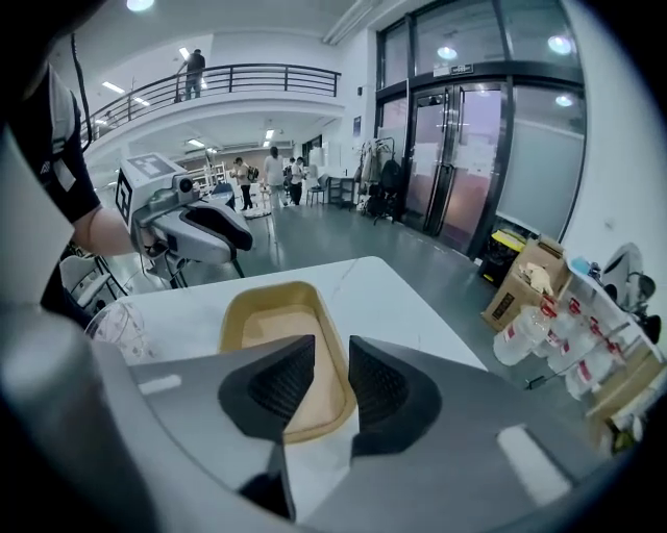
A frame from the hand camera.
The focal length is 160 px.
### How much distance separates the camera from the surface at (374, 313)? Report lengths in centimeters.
23.6 cm.

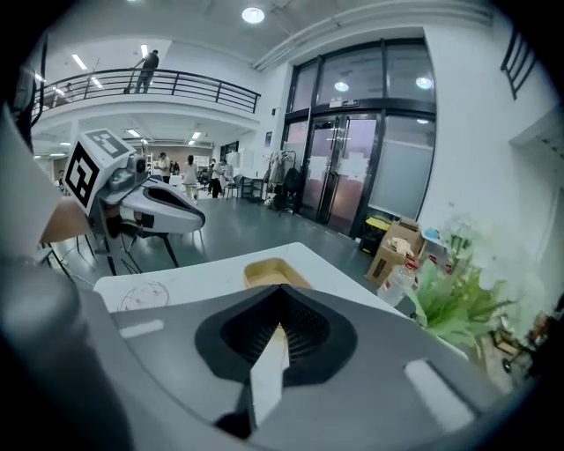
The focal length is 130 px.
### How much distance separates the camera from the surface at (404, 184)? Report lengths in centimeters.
170.5 cm.

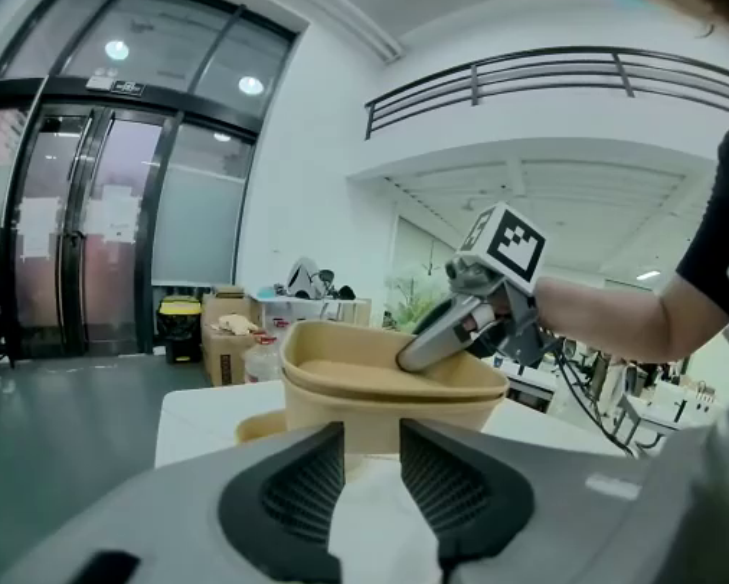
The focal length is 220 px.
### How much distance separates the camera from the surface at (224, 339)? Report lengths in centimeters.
139.7 cm.

